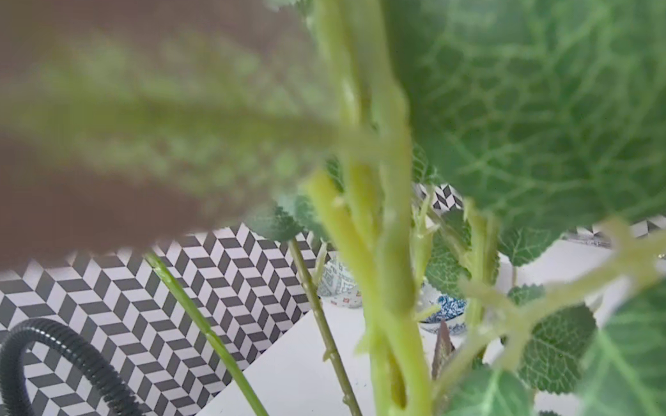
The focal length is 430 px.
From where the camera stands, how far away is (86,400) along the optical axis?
0.570m

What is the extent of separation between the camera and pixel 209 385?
0.648 meters

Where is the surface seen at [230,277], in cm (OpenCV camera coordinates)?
(-15.0, 9.8, 64.3)

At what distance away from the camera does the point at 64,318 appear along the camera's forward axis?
54.6cm

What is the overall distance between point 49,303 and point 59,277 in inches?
1.27

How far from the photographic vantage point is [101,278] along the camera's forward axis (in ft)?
1.846

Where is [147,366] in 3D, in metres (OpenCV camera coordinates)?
(-0.256, 0.208, 0.601)

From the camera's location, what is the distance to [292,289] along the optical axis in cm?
69.9

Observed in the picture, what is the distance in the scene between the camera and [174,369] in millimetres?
620

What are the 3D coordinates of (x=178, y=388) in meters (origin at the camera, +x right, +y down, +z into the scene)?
(-0.223, 0.248, 0.626)

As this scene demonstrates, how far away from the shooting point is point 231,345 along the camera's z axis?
0.656 metres

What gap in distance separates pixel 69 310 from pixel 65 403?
118 mm

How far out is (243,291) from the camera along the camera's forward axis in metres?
0.656

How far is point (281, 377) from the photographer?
1.892 feet
